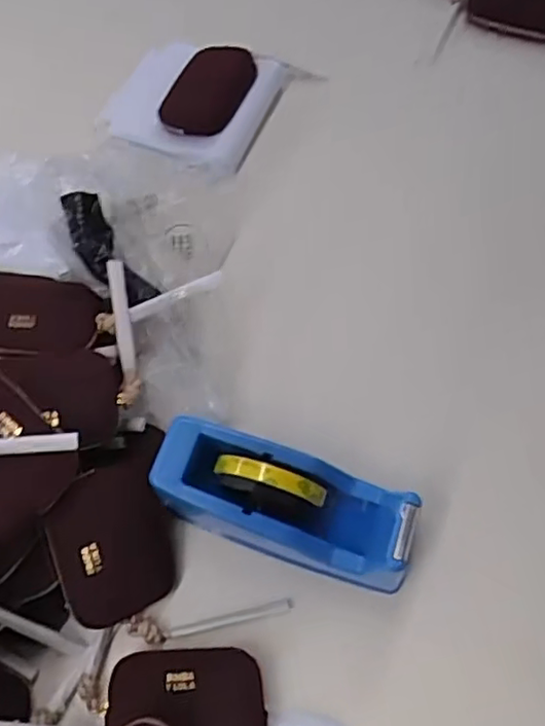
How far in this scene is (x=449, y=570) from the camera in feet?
1.759

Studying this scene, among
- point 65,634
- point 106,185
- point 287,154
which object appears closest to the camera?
point 65,634

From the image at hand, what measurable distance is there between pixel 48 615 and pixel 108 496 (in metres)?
0.103

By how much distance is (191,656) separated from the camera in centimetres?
49.4

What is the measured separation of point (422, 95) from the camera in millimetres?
772

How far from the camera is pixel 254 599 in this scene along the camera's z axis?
530 mm

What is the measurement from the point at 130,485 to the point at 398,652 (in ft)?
0.811

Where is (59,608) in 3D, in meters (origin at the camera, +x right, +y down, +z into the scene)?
(-0.168, 0.193, 0.515)

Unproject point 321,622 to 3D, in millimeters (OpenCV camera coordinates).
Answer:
(38, 203, 515)

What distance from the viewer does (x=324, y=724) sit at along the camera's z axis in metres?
0.487

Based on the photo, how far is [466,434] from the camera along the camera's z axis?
617 mm

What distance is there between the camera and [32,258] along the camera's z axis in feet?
2.098

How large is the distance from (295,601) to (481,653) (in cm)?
14.8

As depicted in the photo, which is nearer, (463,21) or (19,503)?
(19,503)

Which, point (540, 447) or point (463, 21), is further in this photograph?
point (463, 21)

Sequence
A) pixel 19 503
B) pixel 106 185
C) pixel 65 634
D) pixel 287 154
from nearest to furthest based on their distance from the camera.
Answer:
pixel 19 503 < pixel 65 634 < pixel 106 185 < pixel 287 154

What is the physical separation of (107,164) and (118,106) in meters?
0.161

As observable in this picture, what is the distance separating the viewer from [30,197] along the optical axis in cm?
62.2

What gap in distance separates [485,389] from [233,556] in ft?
0.996

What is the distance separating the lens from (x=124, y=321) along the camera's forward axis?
21.36 inches

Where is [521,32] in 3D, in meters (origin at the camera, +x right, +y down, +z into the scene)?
(0.293, -0.388, 0.750)

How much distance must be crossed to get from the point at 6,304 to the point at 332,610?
0.380m

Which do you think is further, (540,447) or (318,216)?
(318,216)
